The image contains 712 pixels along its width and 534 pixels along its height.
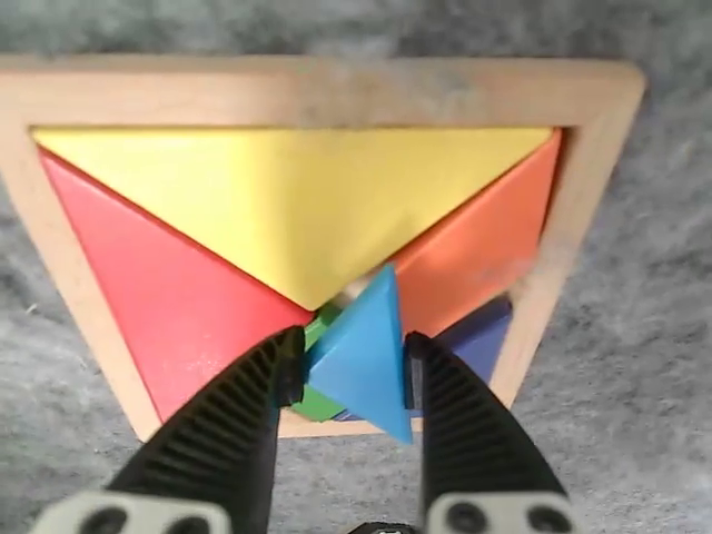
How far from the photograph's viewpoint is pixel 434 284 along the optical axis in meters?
0.135

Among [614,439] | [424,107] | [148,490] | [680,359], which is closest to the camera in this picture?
[148,490]

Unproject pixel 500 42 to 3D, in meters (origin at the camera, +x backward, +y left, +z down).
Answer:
(-0.096, -0.026, -0.043)

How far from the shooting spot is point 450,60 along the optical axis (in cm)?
9.8

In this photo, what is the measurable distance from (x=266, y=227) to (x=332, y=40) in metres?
0.045

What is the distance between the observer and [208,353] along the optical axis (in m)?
0.149

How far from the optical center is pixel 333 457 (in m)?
0.198

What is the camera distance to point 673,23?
96 millimetres

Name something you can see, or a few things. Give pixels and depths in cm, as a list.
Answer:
- red triangle (178,289): 13.1 cm
- light blue triangle (362,362): 11.9 cm
- yellow triangle (300,189): 11.3 cm
- square wooden tray (323,90): 9.9 cm

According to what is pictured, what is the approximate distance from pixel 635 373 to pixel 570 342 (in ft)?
0.109

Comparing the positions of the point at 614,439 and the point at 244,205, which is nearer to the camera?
the point at 244,205

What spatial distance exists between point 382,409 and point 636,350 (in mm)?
91

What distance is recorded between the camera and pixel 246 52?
9.7 cm

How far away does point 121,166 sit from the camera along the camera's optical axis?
0.352 feet

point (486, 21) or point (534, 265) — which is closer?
point (486, 21)

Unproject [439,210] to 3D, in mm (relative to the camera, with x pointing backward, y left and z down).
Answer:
(-120, -18, -14)

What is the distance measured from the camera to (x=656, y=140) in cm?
11.2

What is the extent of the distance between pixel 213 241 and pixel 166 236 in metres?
0.011
